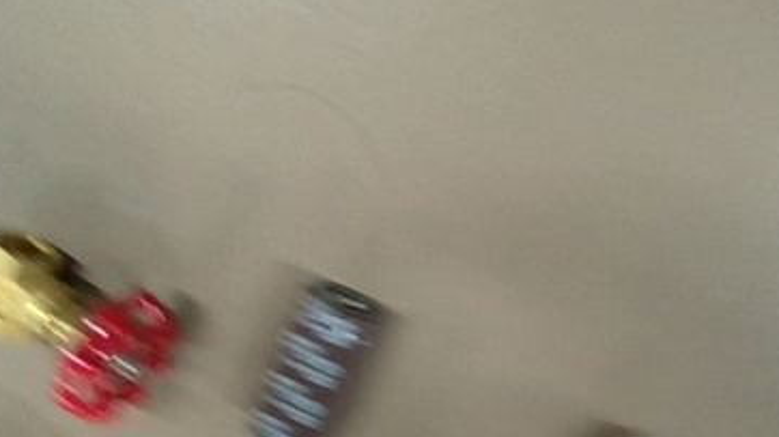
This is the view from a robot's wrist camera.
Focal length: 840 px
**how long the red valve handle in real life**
4.8 cm

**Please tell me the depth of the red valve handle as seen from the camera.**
28.3 cm

